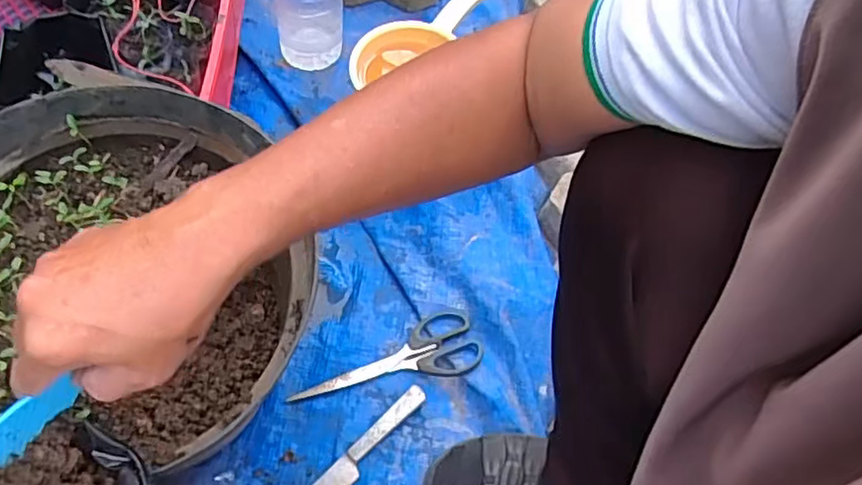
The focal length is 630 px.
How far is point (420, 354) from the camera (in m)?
0.653
